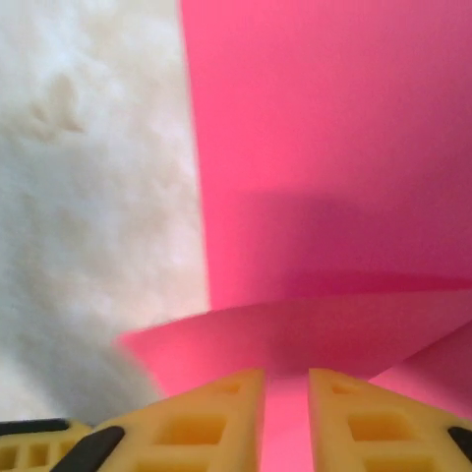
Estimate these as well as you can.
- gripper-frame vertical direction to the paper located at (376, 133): up
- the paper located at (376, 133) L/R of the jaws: right
